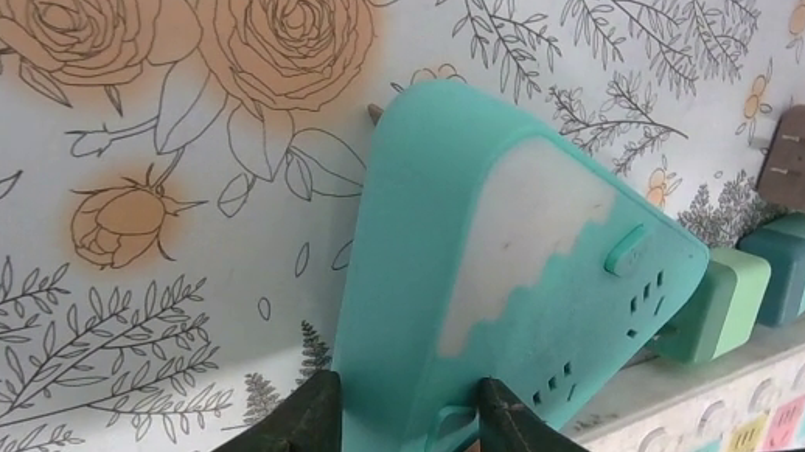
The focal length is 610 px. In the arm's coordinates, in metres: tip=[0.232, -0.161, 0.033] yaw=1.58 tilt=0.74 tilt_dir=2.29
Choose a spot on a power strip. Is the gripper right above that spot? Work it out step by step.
Power strip: at (787, 387)
Where the gripper would land: (407, 386)
Offset right in the picture: about 0.223 m
Offset up in the picture: about -0.077 m
Picture right, in the arm's axes = (cos(yaw), sin(yaw)) = (cos(1.58), sin(1.58)) = (-0.009, 1.000)
Picture up, in the arm's axes = (-sin(yaw), cos(yaw)) = (-1.000, -0.009)
Move = offset right * picture right + offset up * picture up = 0.223 * (-0.009, 1.000) + (-0.077) * (-1.000, -0.009) = (0.075, 0.224) m
New position = tip + move = (0.232, -0.161) + (0.075, 0.224) = (0.307, 0.063) m
Distance to move = sqrt(0.075^2 + 0.224^2) = 0.236 m
Lined up (within 0.02 m)? 0.236 >= 0.02, so no
